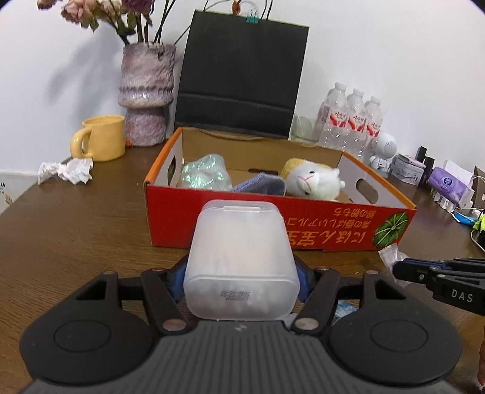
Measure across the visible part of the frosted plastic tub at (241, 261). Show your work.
Real size ≈ 5.6 cm
Opposite edges: (188, 259), (294, 261)
Size in pixels = √((294 − 188)² + (261 − 259)²) = 106 px
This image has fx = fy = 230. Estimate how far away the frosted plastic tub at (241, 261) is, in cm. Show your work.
Depth = focal length × real size / size in pixels = 230 × 5.6 / 106 = 12.2 cm
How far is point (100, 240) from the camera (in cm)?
20.9
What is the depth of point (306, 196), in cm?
28.8
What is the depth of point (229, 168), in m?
0.423
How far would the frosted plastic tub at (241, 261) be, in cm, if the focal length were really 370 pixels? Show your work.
Depth = focal length × real size / size in pixels = 370 × 5.6 / 106 = 19.5 cm
